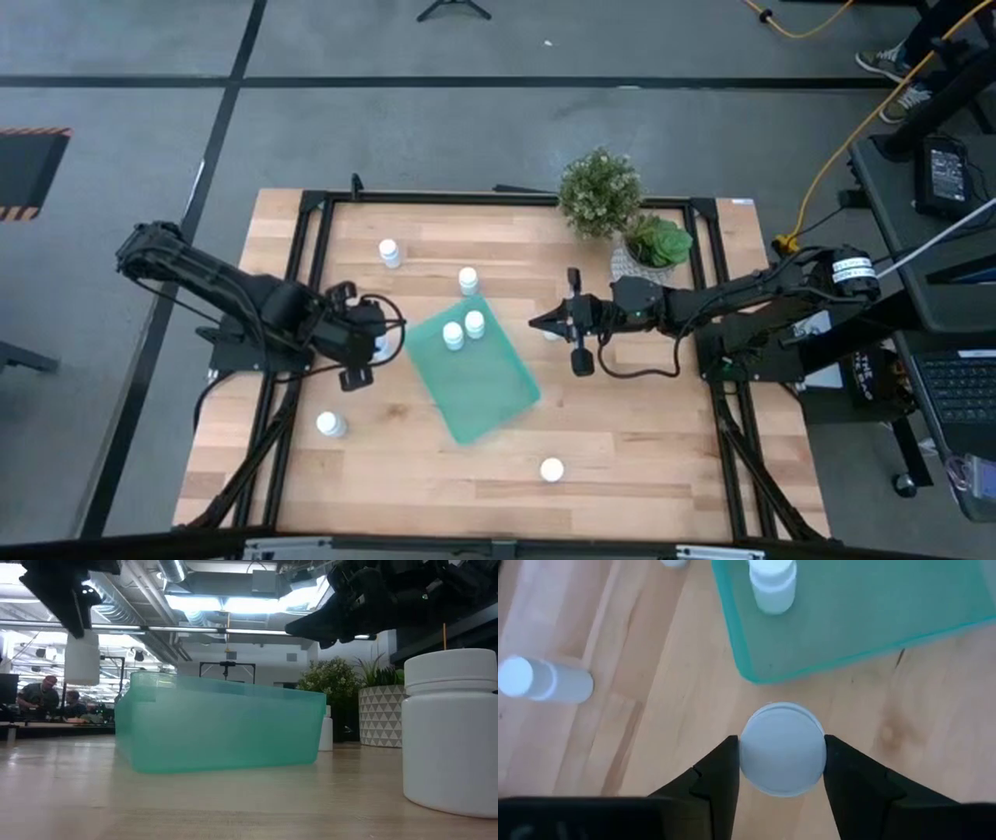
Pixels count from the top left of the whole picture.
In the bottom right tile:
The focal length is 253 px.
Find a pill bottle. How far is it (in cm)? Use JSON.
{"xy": [782, 749], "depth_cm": 9.1}
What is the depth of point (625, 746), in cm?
26.2
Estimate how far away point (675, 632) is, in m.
0.266
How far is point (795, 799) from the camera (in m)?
0.240
